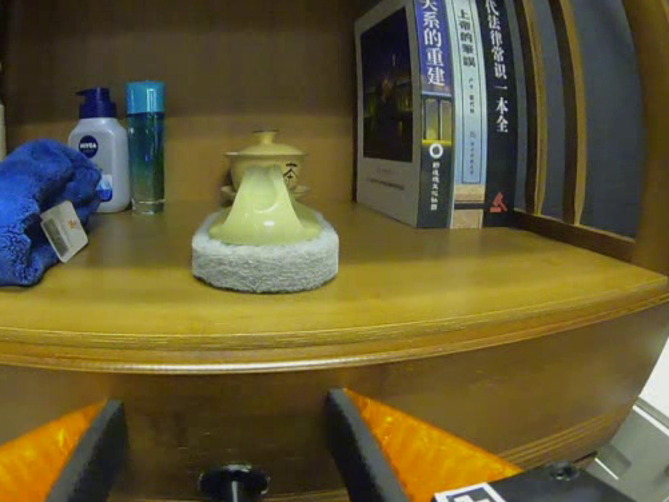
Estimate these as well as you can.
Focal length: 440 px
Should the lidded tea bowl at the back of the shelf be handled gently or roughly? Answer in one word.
Gently
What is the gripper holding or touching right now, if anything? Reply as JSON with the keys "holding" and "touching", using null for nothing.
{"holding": null, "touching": null}
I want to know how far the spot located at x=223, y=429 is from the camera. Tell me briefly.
I'd say 14.5 cm.
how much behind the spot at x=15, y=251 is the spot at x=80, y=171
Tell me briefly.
It's 11.2 cm farther away.
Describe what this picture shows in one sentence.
An open gripper with orange fingers faces a wooden shelf holding a blue cloth, two bottles, a pale yellow brush with whitish bristles, a lidded tea bowl and some upright books with Chinese titles.
